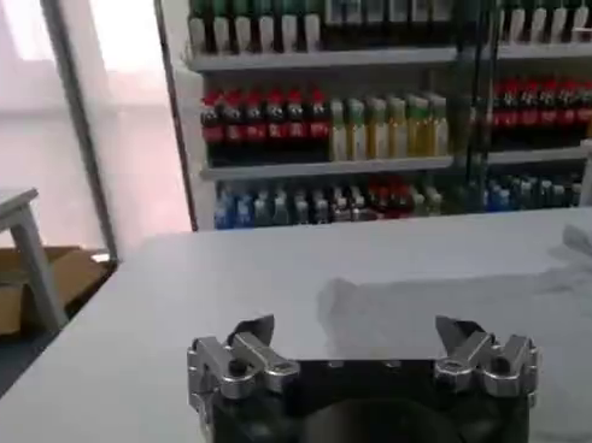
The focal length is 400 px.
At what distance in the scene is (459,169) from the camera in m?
1.347

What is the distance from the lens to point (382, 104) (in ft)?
4.456

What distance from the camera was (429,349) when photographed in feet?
1.212

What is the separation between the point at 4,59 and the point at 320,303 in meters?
2.119

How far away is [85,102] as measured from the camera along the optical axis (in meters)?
1.942

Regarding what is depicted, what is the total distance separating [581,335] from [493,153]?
116.1 cm

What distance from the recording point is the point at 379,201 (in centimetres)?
144.1

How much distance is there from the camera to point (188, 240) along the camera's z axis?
66.2cm

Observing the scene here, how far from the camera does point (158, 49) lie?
185.4 centimetres

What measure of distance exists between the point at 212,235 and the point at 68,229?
1.818m

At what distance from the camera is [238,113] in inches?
53.61

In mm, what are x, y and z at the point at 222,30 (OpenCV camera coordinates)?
(-229, -606, 1291)

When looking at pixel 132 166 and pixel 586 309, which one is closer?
pixel 586 309

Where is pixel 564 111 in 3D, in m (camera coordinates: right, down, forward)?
(0.970, -0.399, 1.347)

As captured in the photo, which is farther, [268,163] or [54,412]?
[268,163]

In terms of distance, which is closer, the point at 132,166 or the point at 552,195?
the point at 552,195

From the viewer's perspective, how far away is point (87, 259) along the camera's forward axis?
2081mm

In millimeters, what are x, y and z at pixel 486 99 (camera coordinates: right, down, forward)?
(594, -381, 1189)

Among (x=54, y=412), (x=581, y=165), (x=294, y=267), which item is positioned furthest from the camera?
(x=581, y=165)

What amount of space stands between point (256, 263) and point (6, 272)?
205.3cm

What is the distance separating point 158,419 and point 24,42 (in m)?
2.117

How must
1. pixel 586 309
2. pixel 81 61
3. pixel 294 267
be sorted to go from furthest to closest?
1. pixel 81 61
2. pixel 294 267
3. pixel 586 309

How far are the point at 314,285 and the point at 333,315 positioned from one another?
2.75 inches
